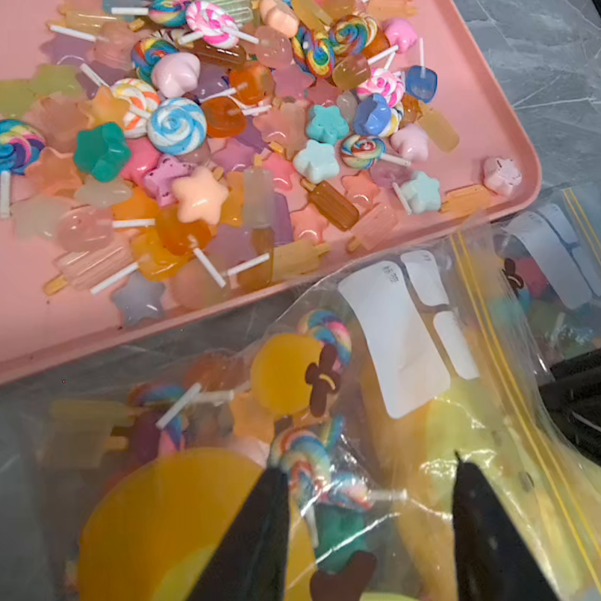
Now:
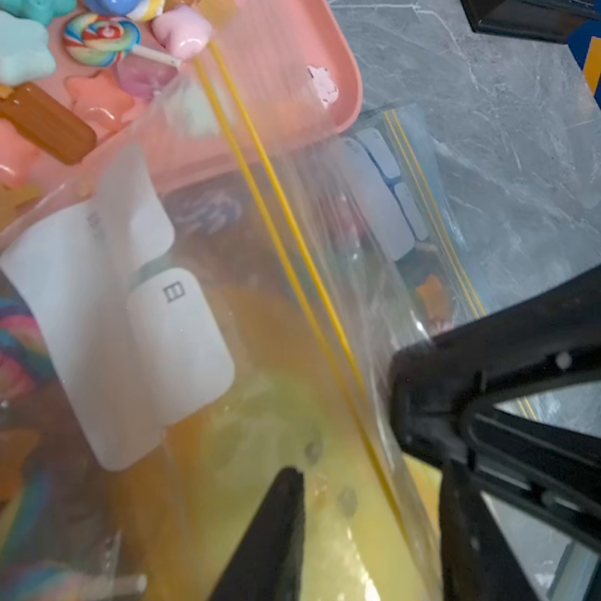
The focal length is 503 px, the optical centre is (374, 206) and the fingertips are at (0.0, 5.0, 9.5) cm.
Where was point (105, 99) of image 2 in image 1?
[364, 189]
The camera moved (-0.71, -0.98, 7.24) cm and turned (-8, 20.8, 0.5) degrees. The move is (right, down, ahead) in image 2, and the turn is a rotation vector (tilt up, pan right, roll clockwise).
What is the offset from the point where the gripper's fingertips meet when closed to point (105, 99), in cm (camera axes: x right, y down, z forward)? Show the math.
Same point in image 1: (364, 189)
Lens distortion: small
Without the rotation = (364, 189) rotated by (8, -20.8, -0.5) degrees = (169, 114)
Parallax in x = 169 − 105 = 64 px
Pixels from centre = 169 − 374 = -205 px
Depth = (focal length × move right − pixels from centre × move ahead) / parallax = (503 × (-0.71) − (-205) × 7.24) / 64 = (-357.13 − (-1484.2)) / 64 = 1127.07 / 64 = 17.6 cm
Right of the camera ≈ -9.4 cm
Down from the camera ≈ -3.5 cm
From the fingertips = (right, down, depth) − fingertips = (-9.4, -3.5, 17.6) − (0.0, 5.0, 9.5) = (-9.4, -8.5, 8.1) cm
Is that point where the fingertips would close? no
